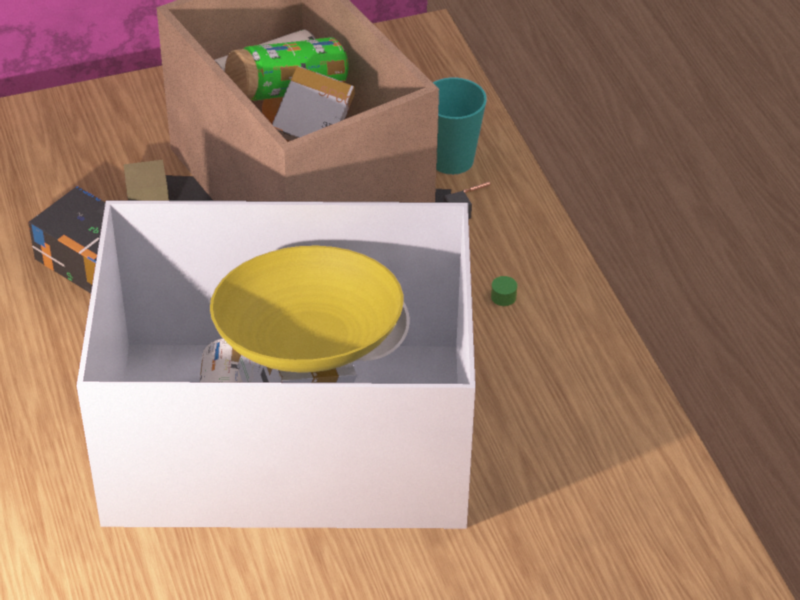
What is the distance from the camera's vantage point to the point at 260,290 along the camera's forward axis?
1.96 m

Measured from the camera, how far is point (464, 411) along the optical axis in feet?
5.95

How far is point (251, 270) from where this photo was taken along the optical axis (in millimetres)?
1958

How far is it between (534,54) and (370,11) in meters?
1.16

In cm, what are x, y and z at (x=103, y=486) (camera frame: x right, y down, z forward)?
(-30.0, 18.9, 189.3)

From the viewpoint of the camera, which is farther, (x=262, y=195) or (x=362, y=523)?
(x=262, y=195)

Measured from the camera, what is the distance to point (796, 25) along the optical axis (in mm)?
3857

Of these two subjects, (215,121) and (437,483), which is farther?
(215,121)

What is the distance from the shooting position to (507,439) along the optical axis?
2.03 m

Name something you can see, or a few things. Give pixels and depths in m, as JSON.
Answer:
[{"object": "block", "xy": [146, 181], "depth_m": 2.240}, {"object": "bowl", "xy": [306, 307], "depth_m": 1.959}]

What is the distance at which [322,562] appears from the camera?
1912 millimetres

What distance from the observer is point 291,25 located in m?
2.32

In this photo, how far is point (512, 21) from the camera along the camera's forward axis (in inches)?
151.79

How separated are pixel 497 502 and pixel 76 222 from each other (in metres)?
0.60

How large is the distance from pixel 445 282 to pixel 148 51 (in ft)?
2.44

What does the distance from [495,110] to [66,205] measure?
57.9 cm

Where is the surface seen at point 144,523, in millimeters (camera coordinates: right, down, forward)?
(-265, 232, 1937)
